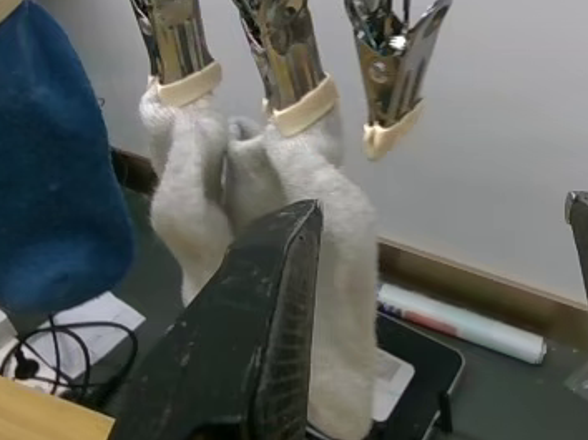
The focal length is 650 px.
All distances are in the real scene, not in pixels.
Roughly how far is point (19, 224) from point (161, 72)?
5.93 inches

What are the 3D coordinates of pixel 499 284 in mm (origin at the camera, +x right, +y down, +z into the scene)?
(337, 107, 1047)

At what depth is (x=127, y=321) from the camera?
44.41 inches

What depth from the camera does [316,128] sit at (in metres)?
0.203

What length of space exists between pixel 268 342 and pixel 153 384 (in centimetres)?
1.1

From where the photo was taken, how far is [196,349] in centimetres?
6.9

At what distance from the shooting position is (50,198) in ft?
1.022

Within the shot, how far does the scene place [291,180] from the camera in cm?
19.9

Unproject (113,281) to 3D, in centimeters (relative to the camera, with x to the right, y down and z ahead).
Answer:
(-8.9, 3.0, 34.9)

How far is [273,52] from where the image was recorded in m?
0.196

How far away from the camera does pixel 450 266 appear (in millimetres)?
1077

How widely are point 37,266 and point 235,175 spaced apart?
160 mm

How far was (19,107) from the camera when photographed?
28.2 cm

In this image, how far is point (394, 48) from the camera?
18.1 cm

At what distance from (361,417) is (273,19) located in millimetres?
149

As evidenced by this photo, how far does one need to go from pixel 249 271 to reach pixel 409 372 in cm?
96.6

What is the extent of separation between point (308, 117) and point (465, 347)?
0.945 metres

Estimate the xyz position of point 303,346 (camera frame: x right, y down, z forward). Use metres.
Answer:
(0.001, 0.015, 0.080)
